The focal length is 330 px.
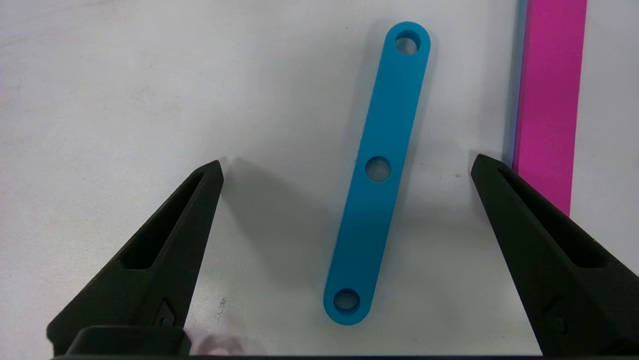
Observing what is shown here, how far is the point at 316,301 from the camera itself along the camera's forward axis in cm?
12.9

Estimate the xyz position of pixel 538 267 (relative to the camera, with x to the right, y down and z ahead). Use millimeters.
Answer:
(57, 22, 85)

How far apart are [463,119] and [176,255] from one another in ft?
0.386

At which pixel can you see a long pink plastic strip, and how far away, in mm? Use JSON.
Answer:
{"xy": [549, 100], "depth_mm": 120}

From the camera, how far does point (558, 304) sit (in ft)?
0.257

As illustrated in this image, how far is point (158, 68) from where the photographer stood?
5.38 inches

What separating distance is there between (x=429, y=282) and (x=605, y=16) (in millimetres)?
136

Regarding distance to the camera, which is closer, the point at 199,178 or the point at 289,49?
the point at 199,178

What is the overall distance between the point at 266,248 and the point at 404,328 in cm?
6.3

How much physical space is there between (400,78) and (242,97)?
0.211 feet

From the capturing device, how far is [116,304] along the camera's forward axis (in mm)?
68

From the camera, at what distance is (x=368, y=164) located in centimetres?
12.9

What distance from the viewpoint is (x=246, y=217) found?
0.430ft

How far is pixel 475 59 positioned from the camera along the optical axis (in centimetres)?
13.6

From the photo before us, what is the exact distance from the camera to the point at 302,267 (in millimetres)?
130

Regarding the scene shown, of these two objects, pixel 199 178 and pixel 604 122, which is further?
pixel 604 122

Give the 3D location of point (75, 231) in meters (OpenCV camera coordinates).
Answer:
(-0.100, 0.019, 0.131)
